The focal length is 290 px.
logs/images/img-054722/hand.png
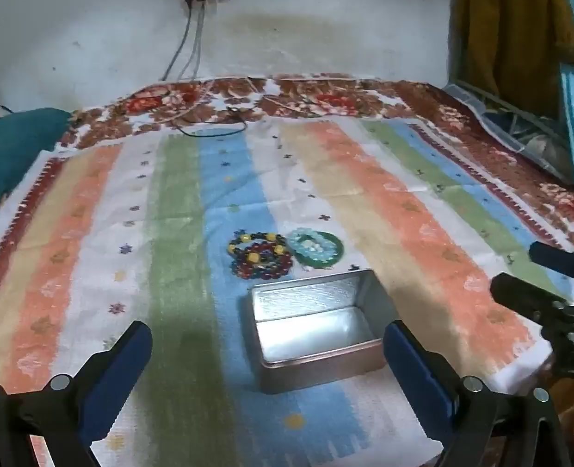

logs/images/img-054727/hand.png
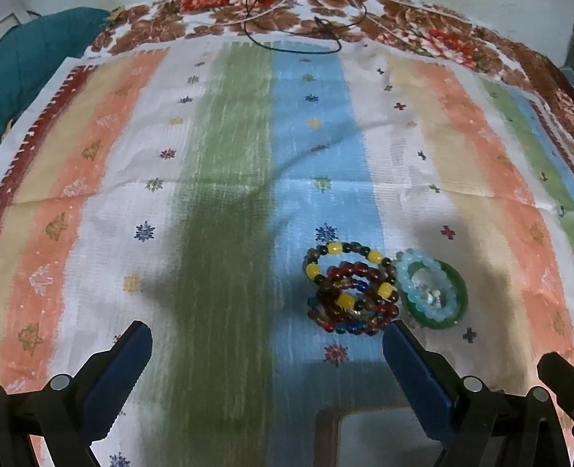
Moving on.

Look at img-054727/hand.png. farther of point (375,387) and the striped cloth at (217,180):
The striped cloth at (217,180).
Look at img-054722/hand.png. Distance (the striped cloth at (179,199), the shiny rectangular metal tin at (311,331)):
34 cm.
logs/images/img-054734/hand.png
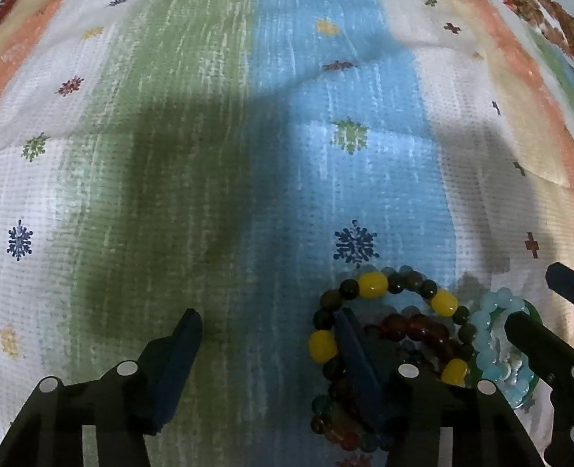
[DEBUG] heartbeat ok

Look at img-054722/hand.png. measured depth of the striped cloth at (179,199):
50 cm.
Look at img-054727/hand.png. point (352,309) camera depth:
23 cm.
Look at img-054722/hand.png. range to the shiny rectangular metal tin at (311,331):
31 cm.
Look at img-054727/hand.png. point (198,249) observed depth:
26 cm.
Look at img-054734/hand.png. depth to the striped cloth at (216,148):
14 cm.
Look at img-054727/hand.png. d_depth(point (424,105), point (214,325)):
19 cm.
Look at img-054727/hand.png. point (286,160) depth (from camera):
32 cm.
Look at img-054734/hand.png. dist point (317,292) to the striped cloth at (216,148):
9 cm.
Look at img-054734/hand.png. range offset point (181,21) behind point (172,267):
4 cm.
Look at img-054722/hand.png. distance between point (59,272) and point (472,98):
157 cm.
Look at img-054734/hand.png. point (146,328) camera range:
11 cm.
